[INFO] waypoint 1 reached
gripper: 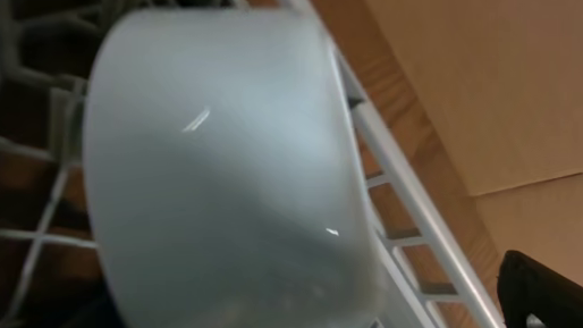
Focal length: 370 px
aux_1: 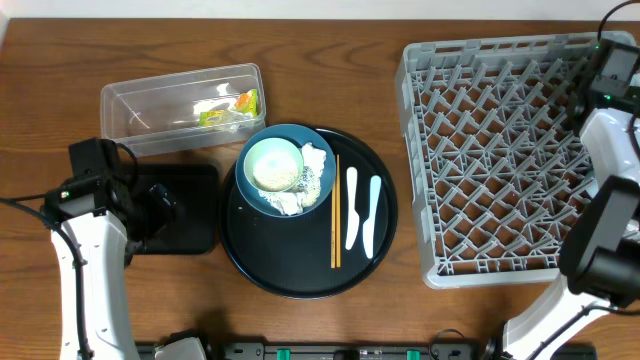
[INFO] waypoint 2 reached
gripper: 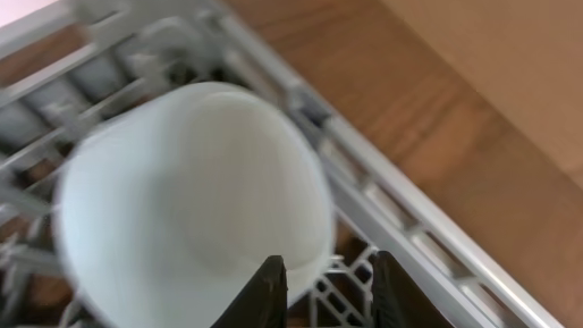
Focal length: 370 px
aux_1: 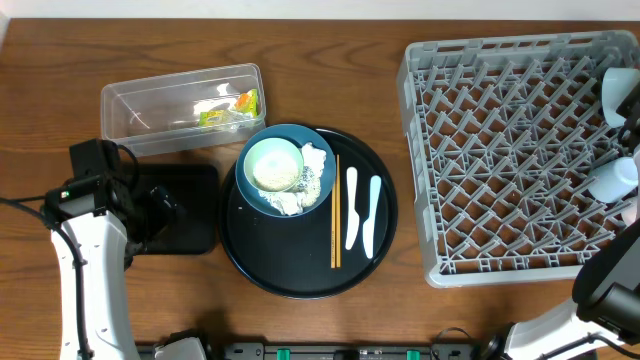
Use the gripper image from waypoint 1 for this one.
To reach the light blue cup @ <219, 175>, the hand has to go left.
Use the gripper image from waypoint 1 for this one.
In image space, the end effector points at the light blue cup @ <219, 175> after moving up.
